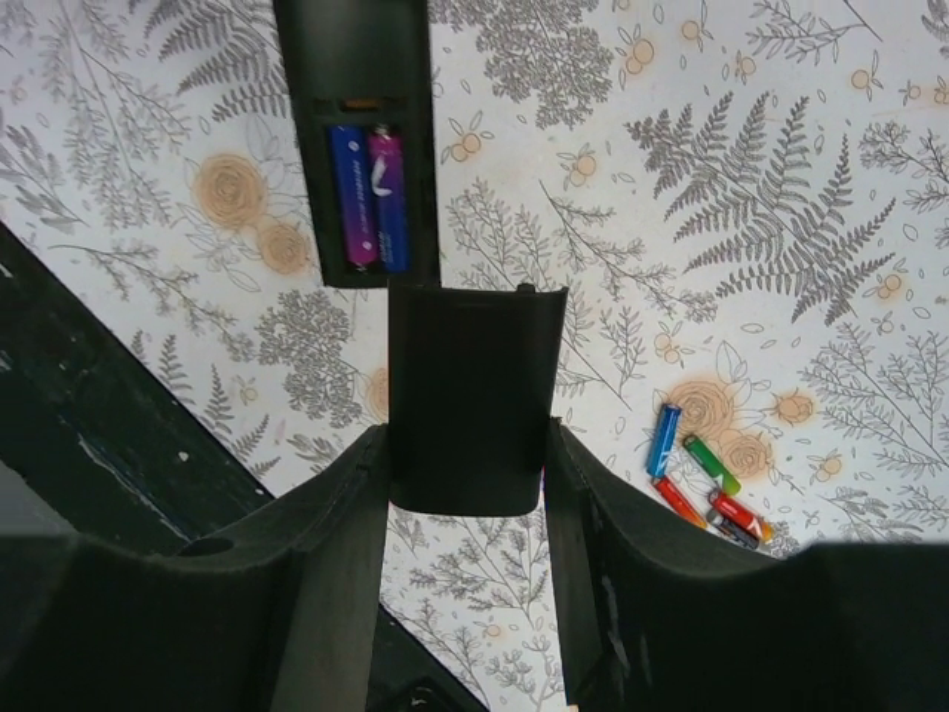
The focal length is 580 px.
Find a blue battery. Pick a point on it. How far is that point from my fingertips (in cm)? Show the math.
Where the fingertips would meet: pixel (469, 437), depth ≈ 14.9 cm
Blue battery: pixel (670, 414), depth ≈ 32.8 cm
Ahead = object depth − fingertip depth = 32.8 − 14.9 = 17.9 cm
Right of the fingertips ≈ 11.2 cm
Down from the fingertips ≈ 1.0 cm
Total distance = √(ahead² + right² + down²) = √(17.9² + 11.2² + 1.0²) = 21.1 cm
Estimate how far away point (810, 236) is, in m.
0.306
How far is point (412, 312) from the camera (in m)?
0.127
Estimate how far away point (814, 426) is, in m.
0.335
